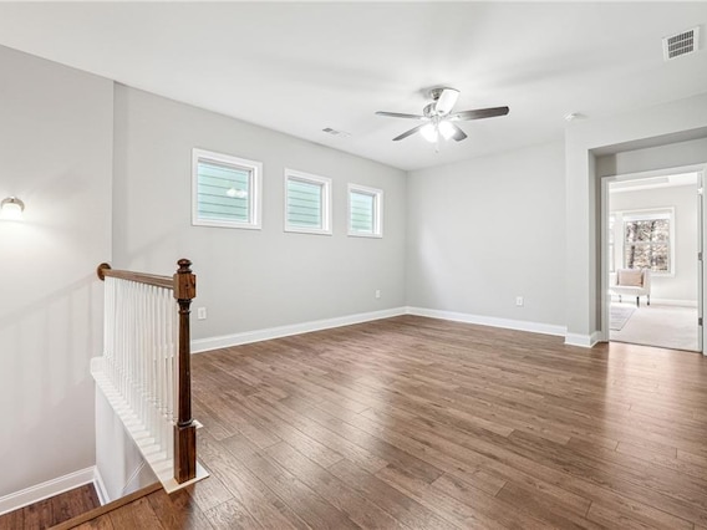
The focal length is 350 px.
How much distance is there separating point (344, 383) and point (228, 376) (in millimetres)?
1089

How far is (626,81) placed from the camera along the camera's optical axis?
3.31 meters

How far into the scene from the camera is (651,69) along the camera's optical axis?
10.1 feet

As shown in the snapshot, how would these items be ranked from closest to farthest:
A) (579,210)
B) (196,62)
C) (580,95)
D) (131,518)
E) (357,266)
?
1. (131,518)
2. (196,62)
3. (580,95)
4. (579,210)
5. (357,266)

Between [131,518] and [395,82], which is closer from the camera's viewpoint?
[131,518]

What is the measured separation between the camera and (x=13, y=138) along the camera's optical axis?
9.09 ft

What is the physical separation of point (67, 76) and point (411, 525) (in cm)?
419

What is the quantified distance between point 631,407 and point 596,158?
344 cm

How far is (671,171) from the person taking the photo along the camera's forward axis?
163 inches

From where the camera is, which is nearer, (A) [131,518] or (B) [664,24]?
(A) [131,518]

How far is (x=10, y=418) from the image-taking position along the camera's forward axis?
8.84 ft

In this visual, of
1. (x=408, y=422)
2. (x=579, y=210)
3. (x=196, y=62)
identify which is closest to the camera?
(x=408, y=422)

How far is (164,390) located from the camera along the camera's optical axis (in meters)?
1.95

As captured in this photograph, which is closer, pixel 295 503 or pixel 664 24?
pixel 295 503

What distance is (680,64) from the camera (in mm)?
3005

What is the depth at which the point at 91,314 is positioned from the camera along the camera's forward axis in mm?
3062

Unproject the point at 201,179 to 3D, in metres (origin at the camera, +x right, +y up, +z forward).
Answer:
(-1.84, 1.02, 4.17)

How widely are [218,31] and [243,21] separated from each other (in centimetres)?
25

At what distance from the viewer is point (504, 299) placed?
217 inches

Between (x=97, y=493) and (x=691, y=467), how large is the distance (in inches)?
163

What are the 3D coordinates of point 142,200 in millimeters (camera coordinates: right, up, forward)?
(-2210, 670, 3622)

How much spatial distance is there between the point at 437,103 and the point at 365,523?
3.43m

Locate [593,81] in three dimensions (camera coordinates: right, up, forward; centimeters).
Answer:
(227, 174, 330)
